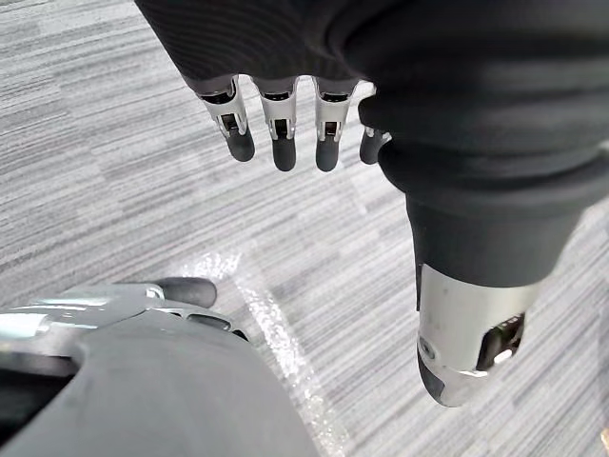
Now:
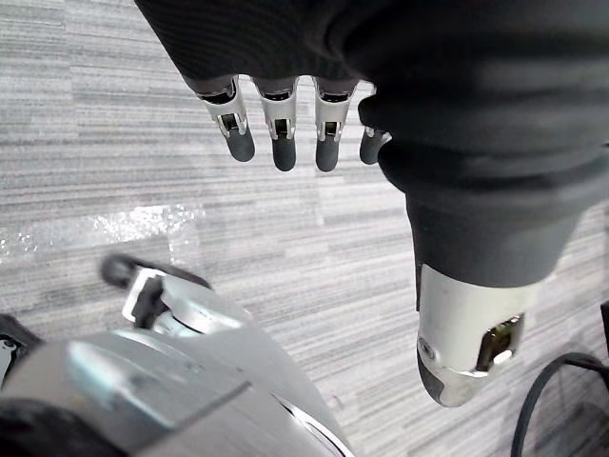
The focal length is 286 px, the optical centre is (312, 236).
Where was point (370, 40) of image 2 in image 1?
on the gripper
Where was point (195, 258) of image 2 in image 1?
[261, 286]
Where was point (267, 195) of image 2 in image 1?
[306, 204]
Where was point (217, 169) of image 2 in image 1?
[252, 197]
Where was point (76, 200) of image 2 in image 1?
[143, 270]
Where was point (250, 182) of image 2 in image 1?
[286, 197]
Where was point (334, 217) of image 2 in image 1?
[375, 201]
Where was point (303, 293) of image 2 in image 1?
[368, 285]
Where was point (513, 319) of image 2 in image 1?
on the gripper
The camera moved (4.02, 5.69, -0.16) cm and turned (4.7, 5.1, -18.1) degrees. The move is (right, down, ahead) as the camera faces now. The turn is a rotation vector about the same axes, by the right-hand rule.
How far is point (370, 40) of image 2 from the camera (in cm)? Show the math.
Match in image 1: it moves with the camera, so can't triangulate
Estimated depth ≈ 5.7 cm
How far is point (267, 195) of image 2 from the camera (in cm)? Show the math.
Match in image 1: (306, 204)
Lens distortion: small
With the camera's turn undone = (306, 204) rotated by (-4.7, -5.1, 18.1) degrees = (288, 223)
Disparity in y = 223 - 195 = 28 px
Pixels from centre = 223 - 236 = -13 px
Depth = (focal length * move down - pixels from centre * move ahead) / disparity = (286 * 5.69 - (-13) * (-0.16)) / 28 = (1627.34 - 2.08) / 28 = 1625.26 / 28 = 58.0 cm
